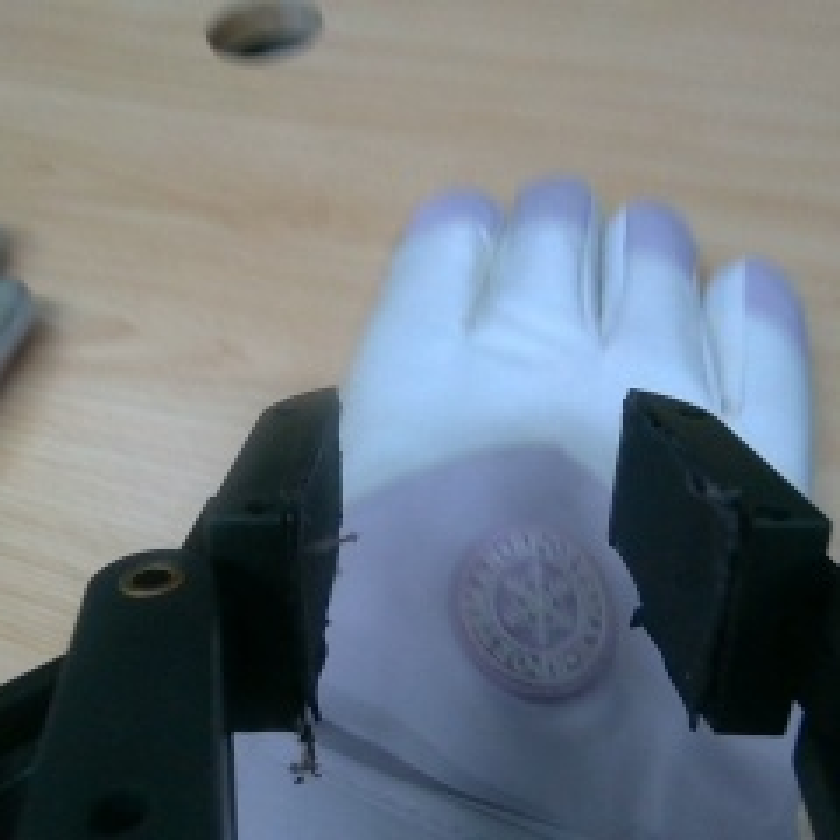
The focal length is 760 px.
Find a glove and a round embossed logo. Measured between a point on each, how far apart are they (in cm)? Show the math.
Glove: at (505, 726), depth ≈ 12.4 cm
Round embossed logo: at (533, 610), depth ≈ 13.2 cm
Offset in the image plane ≈ 1.8 cm
Depth offset = 13.2 − 12.4 = 0.8 cm
Straight-line distance = √(offset in the image plane² + depth offset²) = √(1.8² + 0.8²) = 2.0 cm
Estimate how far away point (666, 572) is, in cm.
8.4
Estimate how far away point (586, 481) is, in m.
0.147
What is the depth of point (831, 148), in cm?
25.3
